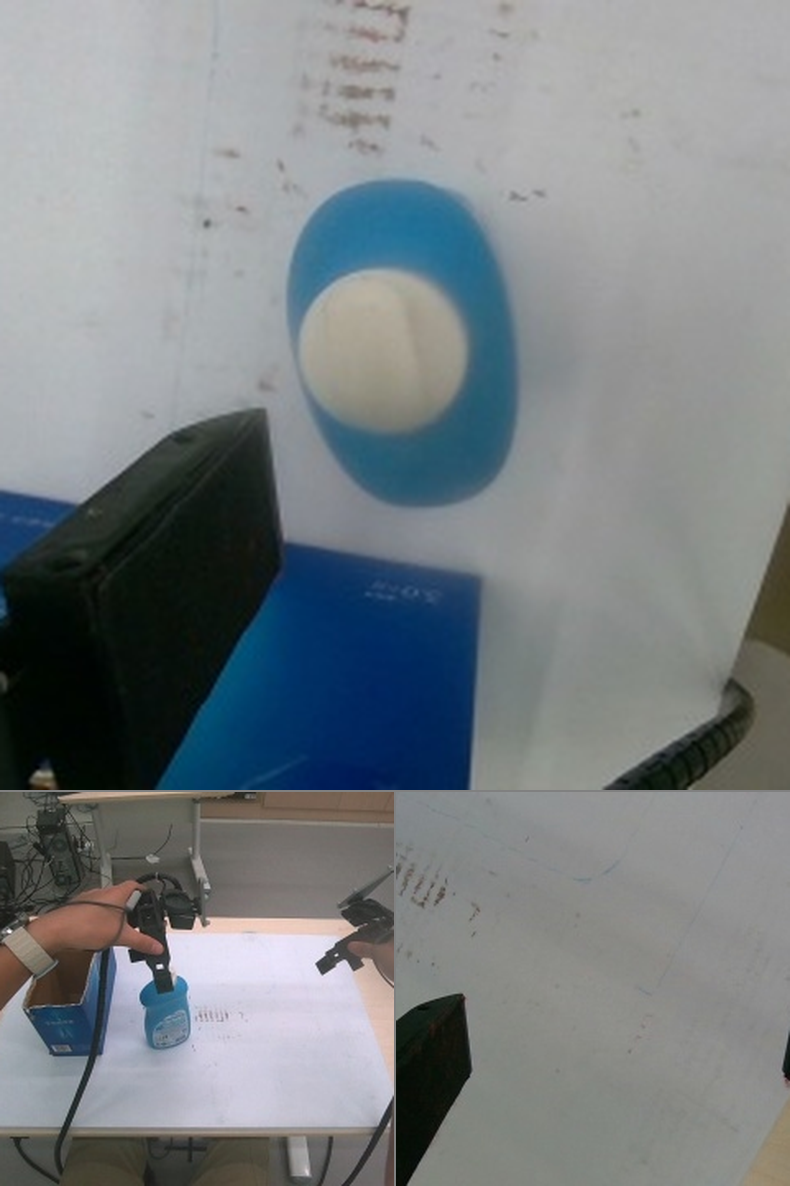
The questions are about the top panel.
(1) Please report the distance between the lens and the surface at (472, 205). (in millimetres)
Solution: 305 millimetres from the camera.
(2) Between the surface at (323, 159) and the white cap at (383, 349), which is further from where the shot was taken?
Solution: I'd go with the surface at (323, 159).
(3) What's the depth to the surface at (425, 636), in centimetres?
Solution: Its depth is about 29.0 centimetres.
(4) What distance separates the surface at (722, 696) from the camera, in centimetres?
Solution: Roughly 34.0 centimetres.
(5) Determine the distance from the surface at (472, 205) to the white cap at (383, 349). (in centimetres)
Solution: I get 19.6 centimetres.
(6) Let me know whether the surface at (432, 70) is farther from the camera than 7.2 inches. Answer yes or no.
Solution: yes
